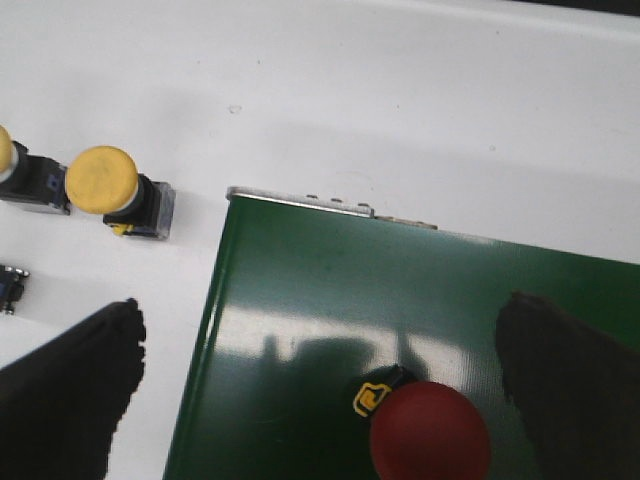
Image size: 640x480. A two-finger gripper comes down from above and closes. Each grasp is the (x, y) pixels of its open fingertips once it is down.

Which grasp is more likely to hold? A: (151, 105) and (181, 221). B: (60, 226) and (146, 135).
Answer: B

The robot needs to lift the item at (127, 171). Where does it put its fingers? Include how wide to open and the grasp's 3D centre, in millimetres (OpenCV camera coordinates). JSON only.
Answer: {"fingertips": [[89, 237], [157, 156]], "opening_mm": 60, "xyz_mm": [-115, -13, 287]}

